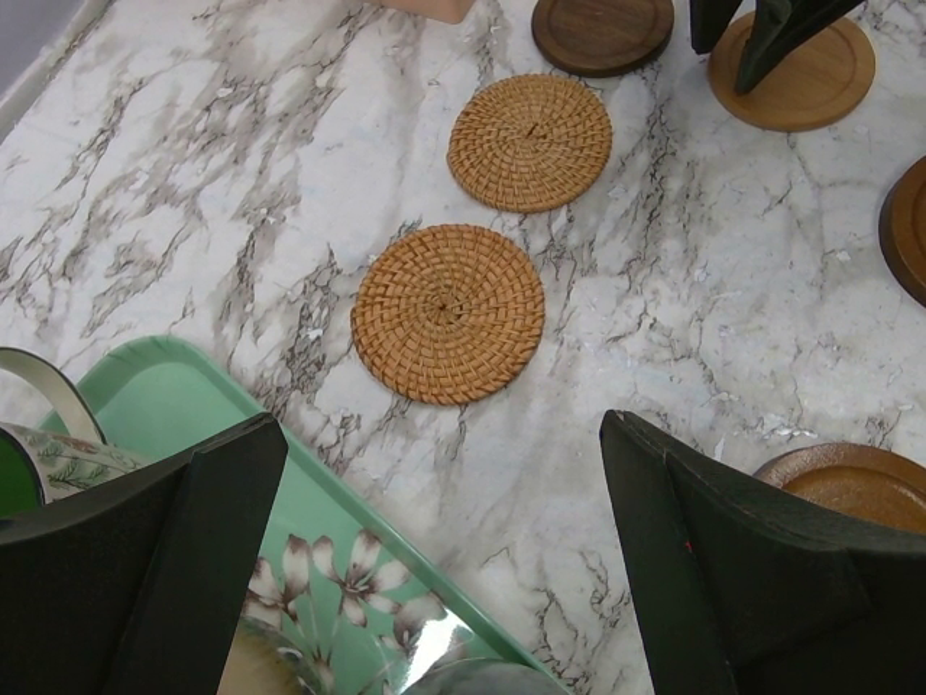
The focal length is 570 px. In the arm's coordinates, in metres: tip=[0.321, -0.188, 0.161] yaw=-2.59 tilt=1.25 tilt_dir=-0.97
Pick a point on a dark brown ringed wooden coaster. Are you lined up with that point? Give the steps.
Dark brown ringed wooden coaster: pixel (870, 484)
Spot straight below the gripper: (500, 497)
Error right in the picture: about 0.168 m
Error up in the picture: about -0.001 m
Picture right, in the arm's axes = (cos(yaw), sin(yaw)) = (cos(-2.59), sin(-2.59)) = (-0.852, -0.524)
Picture up, in the arm's axes = (-sin(yaw), cos(yaw)) = (0.524, -0.852)
Move = error right * picture right + error up * picture up = 0.168 * (-0.852, -0.524) + (-0.001) * (0.524, -0.852) = (-0.144, -0.087) m
Target = tip + move = (0.321, -0.188) + (-0.144, -0.087) = (0.177, -0.275) m
Distance to move = sqrt((-0.144)^2 + (-0.087)^2) = 0.168 m
Lined up (within 0.02 m)? 0.168 >= 0.02, so no
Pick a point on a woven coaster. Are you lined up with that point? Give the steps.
Woven coaster: pixel (449, 312)
Spot straight below the gripper: (500, 497)
Error right in the picture: about -0.024 m
Error up in the picture: about 0.099 m
Picture right, in the arm's axes = (cos(yaw), sin(yaw)) = (cos(-2.59), sin(-2.59)) = (-0.852, -0.524)
Picture up, in the arm's axes = (-sin(yaw), cos(yaw)) = (0.524, -0.852)
Move = error right * picture right + error up * picture up = -0.024 * (-0.852, -0.524) + 0.099 * (0.524, -0.852) = (0.072, -0.072) m
Target = tip + move = (0.321, -0.188) + (0.072, -0.072) = (0.393, -0.260) m
Distance to move = sqrt(0.072^2 + (-0.072)^2) = 0.102 m
Lined up (within 0.02 m)? 0.102 >= 0.02, so no
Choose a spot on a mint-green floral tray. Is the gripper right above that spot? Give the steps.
Mint-green floral tray: pixel (371, 611)
Spot straight below the gripper: (500, 497)
Error right in the picture: about -0.062 m
Error up in the picture: about -0.052 m
Picture right, in the arm's axes = (cos(yaw), sin(yaw)) = (cos(-2.59), sin(-2.59)) = (-0.852, -0.524)
Picture up, in the arm's axes = (-sin(yaw), cos(yaw)) = (0.524, -0.852)
Move = error right * picture right + error up * picture up = -0.062 * (-0.852, -0.524) + (-0.052) * (0.524, -0.852) = (0.026, 0.077) m
Target = tip + move = (0.321, -0.188) + (0.026, 0.077) = (0.347, -0.111) m
Distance to move = sqrt(0.026^2 + 0.077^2) = 0.081 m
Lined up (within 0.02 m)? 0.081 >= 0.02, so no
